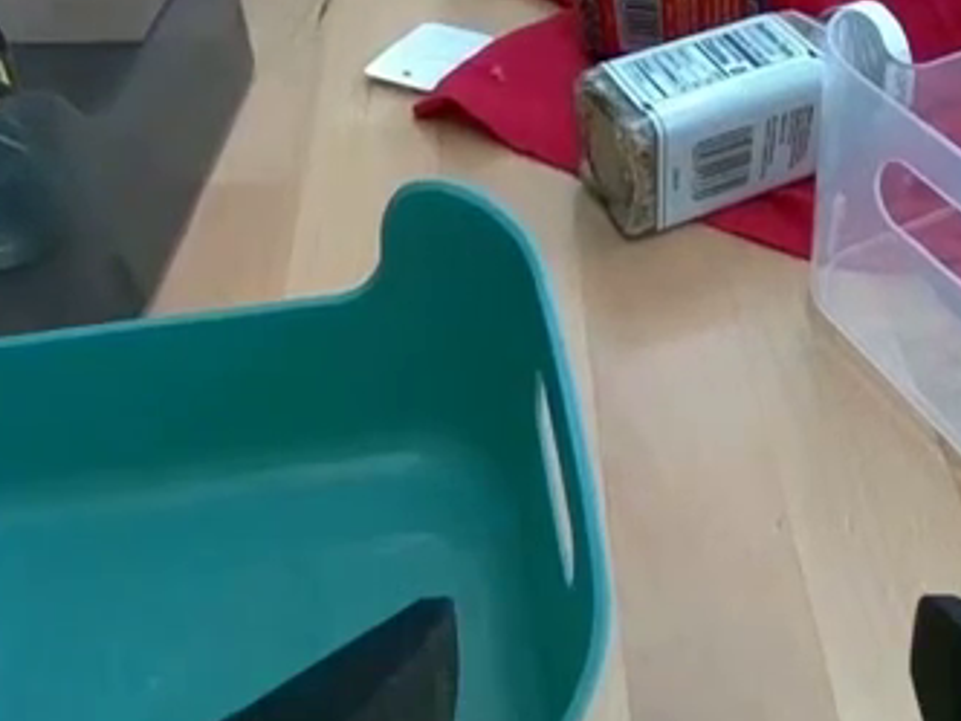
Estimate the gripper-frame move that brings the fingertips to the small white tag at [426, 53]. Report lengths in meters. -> Left: 0.084 meters, then up: 0.083 meters, then forward: 0.324 meters.
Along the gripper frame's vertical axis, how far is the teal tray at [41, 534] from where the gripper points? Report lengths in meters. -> Down: 0.044 meters.
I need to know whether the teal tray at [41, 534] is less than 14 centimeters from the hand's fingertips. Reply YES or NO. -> NO.
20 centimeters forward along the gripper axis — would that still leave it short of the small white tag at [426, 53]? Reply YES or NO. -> YES.
